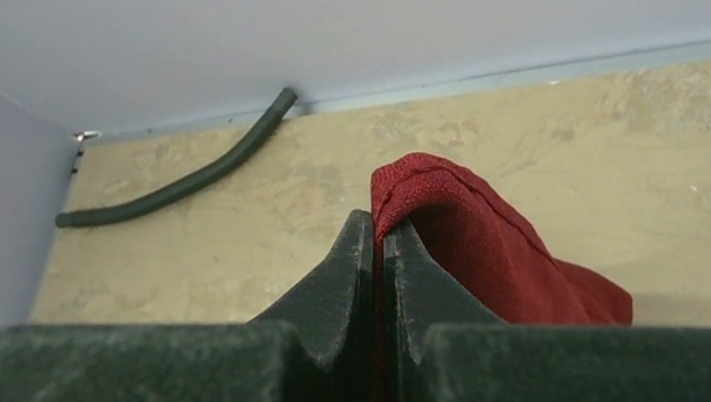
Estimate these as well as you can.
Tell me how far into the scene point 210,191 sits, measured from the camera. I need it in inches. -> Roughly 30.3 inches.
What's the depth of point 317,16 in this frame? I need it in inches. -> Roughly 24.5 inches.
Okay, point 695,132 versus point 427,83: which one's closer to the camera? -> Point 695,132.
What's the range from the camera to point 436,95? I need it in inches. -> Roughly 27.1 inches.
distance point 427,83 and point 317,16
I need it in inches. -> Roughly 6.3 inches.
